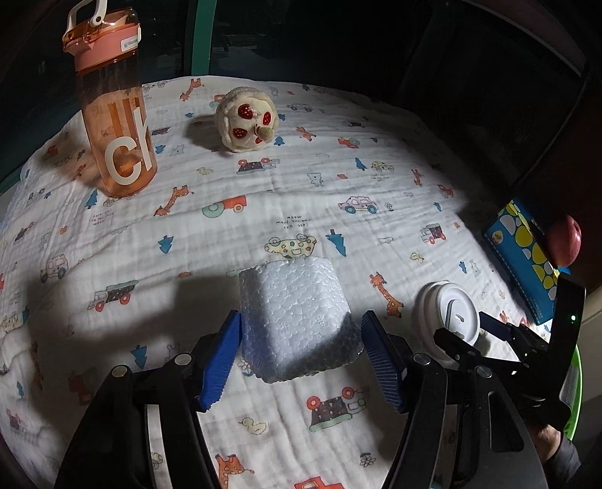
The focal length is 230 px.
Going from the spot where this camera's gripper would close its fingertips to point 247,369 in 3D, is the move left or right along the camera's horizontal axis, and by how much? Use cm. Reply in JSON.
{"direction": "left", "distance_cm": 3.9}

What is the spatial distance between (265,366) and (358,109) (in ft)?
1.81

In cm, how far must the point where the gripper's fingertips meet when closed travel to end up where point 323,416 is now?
9.0

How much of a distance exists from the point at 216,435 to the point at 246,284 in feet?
0.38

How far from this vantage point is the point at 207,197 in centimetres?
23.0

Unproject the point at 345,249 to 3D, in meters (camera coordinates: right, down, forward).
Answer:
(0.046, -0.006, 0.232)

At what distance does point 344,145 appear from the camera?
13.74 inches

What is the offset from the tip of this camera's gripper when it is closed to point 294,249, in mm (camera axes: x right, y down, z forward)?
(-5, -40, 89)

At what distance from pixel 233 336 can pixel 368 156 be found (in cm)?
35.0

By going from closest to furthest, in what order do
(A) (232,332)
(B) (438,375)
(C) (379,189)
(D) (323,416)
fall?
(B) (438,375), (A) (232,332), (D) (323,416), (C) (379,189)

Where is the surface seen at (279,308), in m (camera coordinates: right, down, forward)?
(-0.010, 0.025, 0.109)

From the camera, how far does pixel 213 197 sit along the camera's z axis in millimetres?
232

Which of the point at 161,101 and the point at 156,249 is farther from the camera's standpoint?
the point at 161,101

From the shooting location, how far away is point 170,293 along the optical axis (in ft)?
0.55

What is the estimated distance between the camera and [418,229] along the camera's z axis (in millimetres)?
278

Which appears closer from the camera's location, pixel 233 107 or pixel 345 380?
pixel 345 380

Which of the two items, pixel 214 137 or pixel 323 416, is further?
pixel 214 137

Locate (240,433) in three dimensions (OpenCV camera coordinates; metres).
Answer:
(-0.043, 0.127, 0.125)

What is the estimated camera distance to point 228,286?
0.18 metres

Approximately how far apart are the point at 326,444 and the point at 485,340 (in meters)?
0.23

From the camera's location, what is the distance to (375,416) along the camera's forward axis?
0.15 m

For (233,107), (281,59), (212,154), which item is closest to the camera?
(233,107)

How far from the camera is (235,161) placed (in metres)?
0.27

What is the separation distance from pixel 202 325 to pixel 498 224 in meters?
0.43

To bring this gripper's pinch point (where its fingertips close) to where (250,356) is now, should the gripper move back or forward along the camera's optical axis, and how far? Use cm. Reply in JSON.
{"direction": "back", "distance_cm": 2.8}

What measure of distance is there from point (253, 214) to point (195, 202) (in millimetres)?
66

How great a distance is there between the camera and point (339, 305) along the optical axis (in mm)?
114
